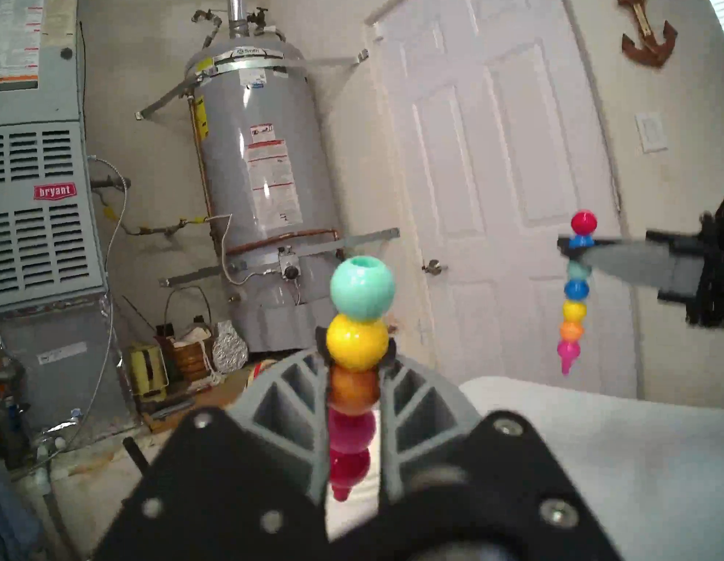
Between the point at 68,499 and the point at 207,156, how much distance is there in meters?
1.371

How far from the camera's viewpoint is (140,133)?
164.9 cm

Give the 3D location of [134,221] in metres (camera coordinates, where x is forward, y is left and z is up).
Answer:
(1.620, 1.111, 0.282)

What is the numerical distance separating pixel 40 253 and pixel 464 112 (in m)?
1.485

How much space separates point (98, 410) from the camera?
3.436ft

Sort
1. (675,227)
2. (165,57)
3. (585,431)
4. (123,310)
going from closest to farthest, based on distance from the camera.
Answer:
1. (585,431)
2. (675,227)
3. (123,310)
4. (165,57)

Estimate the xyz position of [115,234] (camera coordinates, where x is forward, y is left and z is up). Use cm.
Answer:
(149.5, 112.0, 20.1)

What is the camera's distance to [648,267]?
22.8 centimetres

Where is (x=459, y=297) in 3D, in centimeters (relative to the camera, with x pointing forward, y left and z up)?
(151.7, -41.8, -7.6)

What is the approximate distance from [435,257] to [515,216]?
15.76 inches

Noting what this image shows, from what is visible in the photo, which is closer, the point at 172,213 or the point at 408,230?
the point at 408,230

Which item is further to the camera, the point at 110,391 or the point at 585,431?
the point at 110,391

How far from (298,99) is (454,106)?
0.729 metres

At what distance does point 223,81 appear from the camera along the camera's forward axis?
1433mm

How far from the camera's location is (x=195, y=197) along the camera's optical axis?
1.814m

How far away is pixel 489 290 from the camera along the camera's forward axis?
4.623 ft

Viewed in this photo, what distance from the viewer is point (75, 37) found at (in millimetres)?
866

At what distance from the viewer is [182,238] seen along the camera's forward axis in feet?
5.812

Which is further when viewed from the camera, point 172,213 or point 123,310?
point 172,213

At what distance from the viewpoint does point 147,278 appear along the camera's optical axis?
5.447 ft

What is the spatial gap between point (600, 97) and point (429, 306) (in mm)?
1047

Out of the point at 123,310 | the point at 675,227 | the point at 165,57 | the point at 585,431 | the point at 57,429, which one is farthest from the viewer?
the point at 165,57

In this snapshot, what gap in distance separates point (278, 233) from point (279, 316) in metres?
0.351
